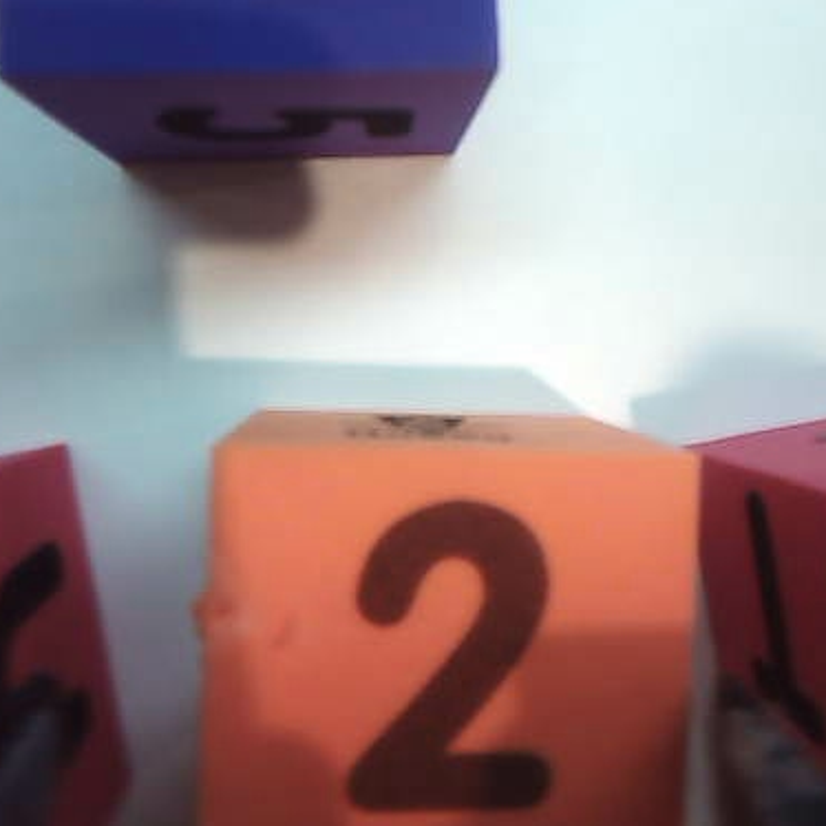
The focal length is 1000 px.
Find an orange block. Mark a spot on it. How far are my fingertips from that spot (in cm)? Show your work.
Where the fingertips would meet: at (382, 713), depth: about 9.5 cm
Orange block: at (449, 608), depth: about 10.3 cm
Ahead = object depth - fingertip depth = 10.3 - 9.5 = 0.8 cm
Right of the fingertips: about 0.6 cm
Down from the fingertips: about -0.7 cm
Distance = sqrt(ahead^2 + right^2 + down^2) = sqrt(0.8^2 + 0.6^2 + (-0.7)^2) = 1.2 cm
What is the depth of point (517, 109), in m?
0.156
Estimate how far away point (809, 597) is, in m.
0.119
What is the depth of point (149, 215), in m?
0.149
